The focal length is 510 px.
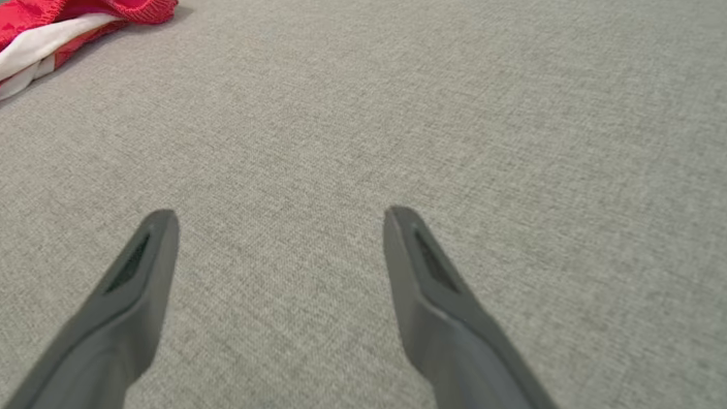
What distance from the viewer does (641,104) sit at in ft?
0.656

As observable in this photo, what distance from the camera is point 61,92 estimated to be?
0.943 ft

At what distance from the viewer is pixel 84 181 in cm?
21.4

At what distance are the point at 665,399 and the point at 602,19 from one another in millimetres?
194

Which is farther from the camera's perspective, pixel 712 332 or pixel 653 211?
pixel 653 211

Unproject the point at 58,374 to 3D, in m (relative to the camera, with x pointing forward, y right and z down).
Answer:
(0.066, -0.041, 0.023)

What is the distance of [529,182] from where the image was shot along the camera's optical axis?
0.579 feet

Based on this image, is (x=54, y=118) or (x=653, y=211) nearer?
(x=653, y=211)

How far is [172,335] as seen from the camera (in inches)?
5.96

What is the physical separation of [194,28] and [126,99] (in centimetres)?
9.2

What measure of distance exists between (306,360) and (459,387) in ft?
0.235

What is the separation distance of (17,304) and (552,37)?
0.253 metres

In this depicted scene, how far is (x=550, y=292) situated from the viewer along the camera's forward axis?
5.76 inches

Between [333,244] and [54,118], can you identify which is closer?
[333,244]

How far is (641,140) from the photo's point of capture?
0.185m

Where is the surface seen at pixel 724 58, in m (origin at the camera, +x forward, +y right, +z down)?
(0.219, 0.141, -0.058)

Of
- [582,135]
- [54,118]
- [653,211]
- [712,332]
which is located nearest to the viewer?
[712,332]

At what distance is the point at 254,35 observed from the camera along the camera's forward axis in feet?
0.986

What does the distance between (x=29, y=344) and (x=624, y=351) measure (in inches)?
6.72

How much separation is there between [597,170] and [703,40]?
10.6 centimetres

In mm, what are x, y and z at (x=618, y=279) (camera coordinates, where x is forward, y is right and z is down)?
(147, 64, 18)

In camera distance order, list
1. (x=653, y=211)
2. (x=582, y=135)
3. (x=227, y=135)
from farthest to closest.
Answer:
1. (x=227, y=135)
2. (x=582, y=135)
3. (x=653, y=211)

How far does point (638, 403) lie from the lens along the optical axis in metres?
0.125
